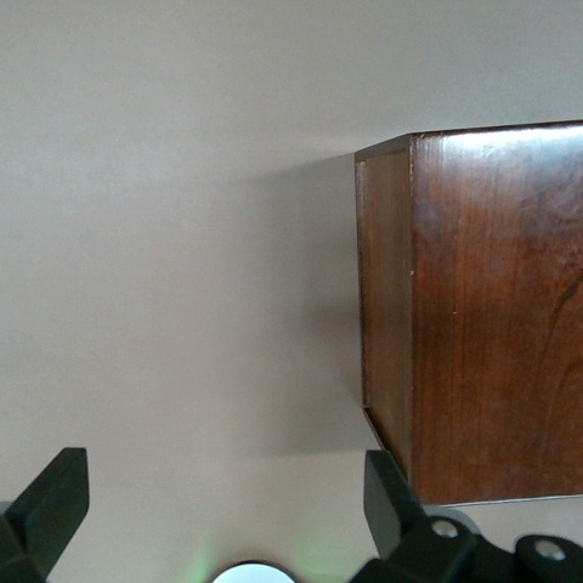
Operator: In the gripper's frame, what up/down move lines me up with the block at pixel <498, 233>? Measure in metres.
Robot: Up by 0.094 metres.
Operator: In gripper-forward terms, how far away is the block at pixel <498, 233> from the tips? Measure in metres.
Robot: 0.236 metres.
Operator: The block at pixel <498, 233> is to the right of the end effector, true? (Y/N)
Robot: Y
